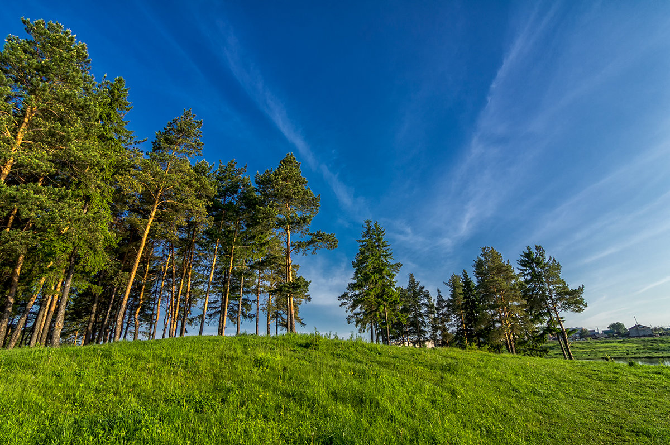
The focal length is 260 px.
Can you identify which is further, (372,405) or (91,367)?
(91,367)

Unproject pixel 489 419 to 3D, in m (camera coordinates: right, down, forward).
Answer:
(3.87, 4.91, 6.42)

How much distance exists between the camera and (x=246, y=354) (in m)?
10.3

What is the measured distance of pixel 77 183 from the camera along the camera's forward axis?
16844mm

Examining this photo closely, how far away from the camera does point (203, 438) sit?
4.34 meters

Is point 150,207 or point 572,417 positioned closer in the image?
point 572,417

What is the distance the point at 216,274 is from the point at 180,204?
448 inches

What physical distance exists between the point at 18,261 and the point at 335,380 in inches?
799

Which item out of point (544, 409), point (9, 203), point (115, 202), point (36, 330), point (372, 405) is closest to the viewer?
point (372, 405)

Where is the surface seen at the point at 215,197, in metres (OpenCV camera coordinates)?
(-12.73, -2.62, 27.47)

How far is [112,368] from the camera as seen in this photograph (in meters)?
7.93

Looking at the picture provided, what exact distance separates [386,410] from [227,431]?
3.56 meters

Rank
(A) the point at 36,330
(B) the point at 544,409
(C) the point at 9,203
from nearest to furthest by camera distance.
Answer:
(B) the point at 544,409, (C) the point at 9,203, (A) the point at 36,330

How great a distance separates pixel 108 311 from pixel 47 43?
2108cm

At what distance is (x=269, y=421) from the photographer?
5152 mm

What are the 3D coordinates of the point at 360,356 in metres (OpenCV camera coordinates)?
(1.19, 6.13, 11.76)

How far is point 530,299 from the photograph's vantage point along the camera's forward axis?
35156 millimetres

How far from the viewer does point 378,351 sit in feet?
42.3

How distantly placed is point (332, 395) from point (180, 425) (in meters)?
3.66

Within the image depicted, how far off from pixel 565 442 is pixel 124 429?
8996 millimetres

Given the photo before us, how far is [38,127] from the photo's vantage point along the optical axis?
48.2 ft

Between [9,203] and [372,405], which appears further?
[9,203]

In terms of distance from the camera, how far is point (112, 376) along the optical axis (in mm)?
7227
